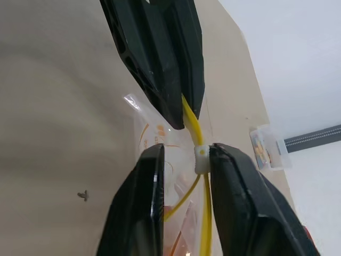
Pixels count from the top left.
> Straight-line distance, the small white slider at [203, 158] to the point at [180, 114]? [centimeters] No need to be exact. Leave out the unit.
2
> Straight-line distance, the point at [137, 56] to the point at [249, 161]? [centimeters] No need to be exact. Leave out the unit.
6
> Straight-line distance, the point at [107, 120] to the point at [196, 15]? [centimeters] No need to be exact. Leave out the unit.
12
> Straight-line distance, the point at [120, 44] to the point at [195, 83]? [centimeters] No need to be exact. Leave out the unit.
4
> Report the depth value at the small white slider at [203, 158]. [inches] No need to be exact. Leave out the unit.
4
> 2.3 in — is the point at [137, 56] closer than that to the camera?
no
